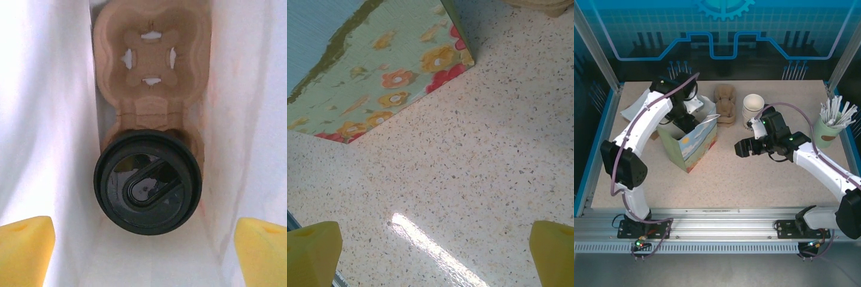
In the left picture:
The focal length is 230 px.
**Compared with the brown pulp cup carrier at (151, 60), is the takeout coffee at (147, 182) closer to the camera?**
Yep.

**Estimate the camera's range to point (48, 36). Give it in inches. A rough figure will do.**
It's about 5in away.

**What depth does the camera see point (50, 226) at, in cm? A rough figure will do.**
It's 9cm away.

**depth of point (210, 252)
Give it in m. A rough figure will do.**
0.20m from the camera.

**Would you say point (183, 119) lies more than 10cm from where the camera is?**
Yep.

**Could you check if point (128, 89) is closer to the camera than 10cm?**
Nope.

